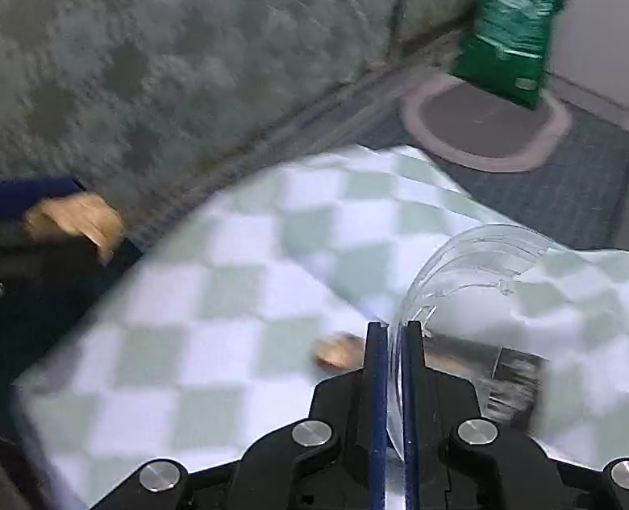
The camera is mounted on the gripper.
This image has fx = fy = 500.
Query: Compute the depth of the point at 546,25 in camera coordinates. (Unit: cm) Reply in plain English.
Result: Along the camera's viewing axis, the point at 546,25 is 110.4 cm out.
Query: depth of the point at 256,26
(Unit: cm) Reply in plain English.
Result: Looking through the camera, the point at 256,26 is about 67.4 cm away.
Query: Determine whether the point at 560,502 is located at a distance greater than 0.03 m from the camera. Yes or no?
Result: yes
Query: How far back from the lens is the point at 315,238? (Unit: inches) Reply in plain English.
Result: From the lens, the point at 315,238 is about 9.7 in away.
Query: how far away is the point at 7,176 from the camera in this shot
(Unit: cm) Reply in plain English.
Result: Relative to the camera, the point at 7,176 sits at a depth of 47.5 cm.
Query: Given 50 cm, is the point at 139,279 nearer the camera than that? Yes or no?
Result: yes
